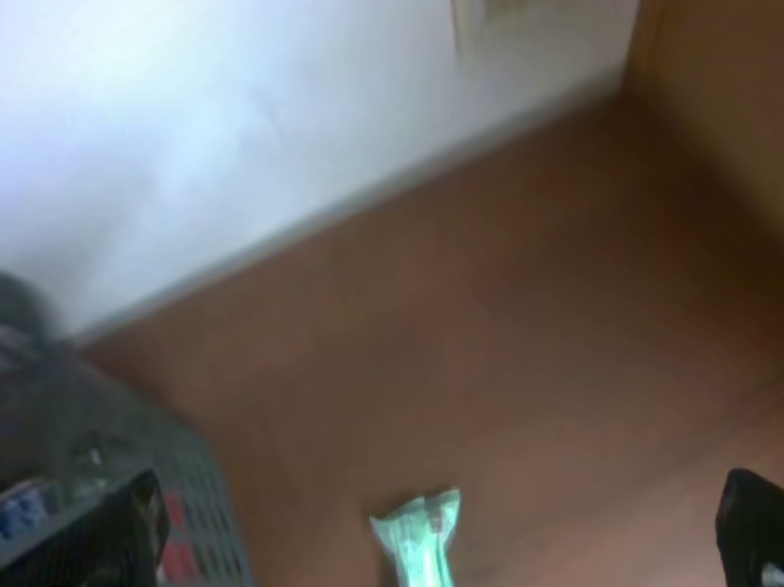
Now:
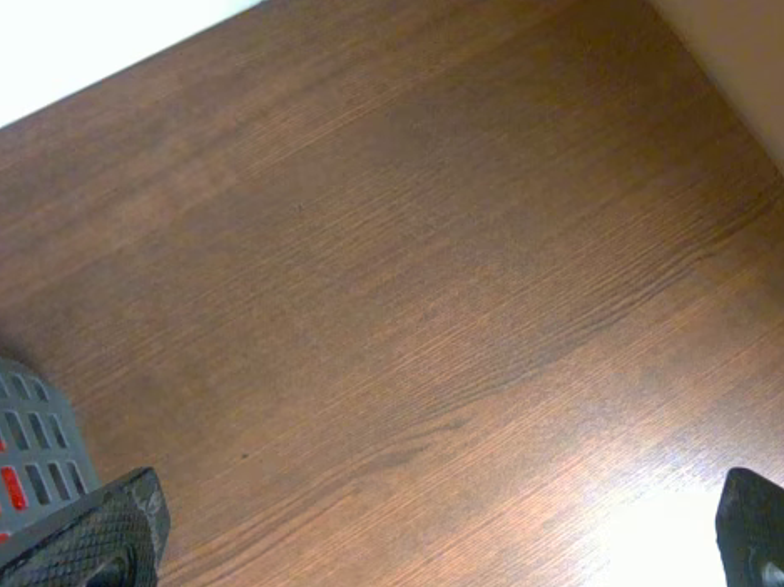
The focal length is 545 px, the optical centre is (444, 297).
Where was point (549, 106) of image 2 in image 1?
[634, 256]
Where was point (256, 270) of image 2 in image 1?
[377, 390]
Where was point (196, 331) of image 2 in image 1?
[325, 439]
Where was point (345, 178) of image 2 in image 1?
[454, 315]
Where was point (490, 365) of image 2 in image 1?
[575, 490]
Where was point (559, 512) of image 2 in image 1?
out of view
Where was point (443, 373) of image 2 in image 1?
[532, 494]
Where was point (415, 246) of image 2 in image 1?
[511, 376]
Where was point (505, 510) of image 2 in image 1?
out of view
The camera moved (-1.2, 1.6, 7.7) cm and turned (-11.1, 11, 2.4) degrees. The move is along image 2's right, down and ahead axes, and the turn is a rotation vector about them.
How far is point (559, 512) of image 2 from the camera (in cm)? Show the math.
Match in image 1: out of view, so can't triangulate
Depth by eye ≈ 42.7 cm
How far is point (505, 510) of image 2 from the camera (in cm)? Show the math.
Match in image 1: out of view, so can't triangulate
Depth by eye ≈ 42.4 cm
